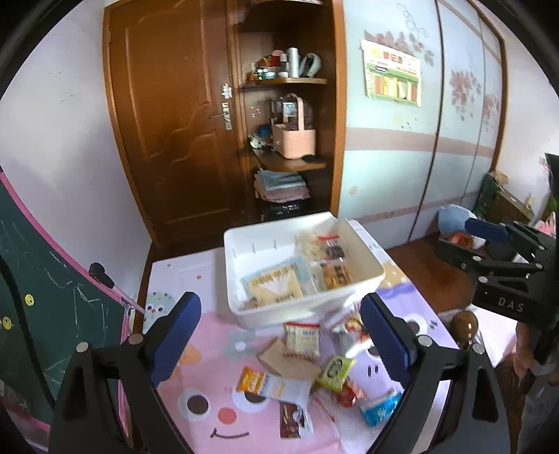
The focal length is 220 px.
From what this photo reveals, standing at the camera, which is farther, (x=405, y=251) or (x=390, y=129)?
(x=405, y=251)

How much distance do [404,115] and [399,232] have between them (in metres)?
0.861

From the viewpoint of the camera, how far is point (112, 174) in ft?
3.389

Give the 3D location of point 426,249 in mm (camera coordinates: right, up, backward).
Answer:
(1243, -106, -1490)

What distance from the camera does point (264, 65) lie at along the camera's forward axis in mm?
945

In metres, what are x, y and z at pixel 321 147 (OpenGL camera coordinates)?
(0.218, 0.445, -0.987)

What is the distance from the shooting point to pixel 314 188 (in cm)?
120.8

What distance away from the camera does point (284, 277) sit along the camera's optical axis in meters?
0.450

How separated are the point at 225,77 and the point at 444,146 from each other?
1519 mm

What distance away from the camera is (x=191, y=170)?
1.383 metres

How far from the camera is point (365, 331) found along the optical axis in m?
0.337

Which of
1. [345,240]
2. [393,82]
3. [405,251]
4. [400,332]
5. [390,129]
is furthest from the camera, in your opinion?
[405,251]

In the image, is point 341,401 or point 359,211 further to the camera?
point 359,211

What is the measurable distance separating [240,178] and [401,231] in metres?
1.260

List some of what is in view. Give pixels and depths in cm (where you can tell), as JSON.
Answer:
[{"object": "white bin", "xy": [367, 269], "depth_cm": 45.3}, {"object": "green chalkboard", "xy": [42, 297]}]

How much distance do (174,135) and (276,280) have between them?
4.186 ft

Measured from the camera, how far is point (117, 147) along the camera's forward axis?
3.536 ft

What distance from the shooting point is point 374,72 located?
0.687 metres
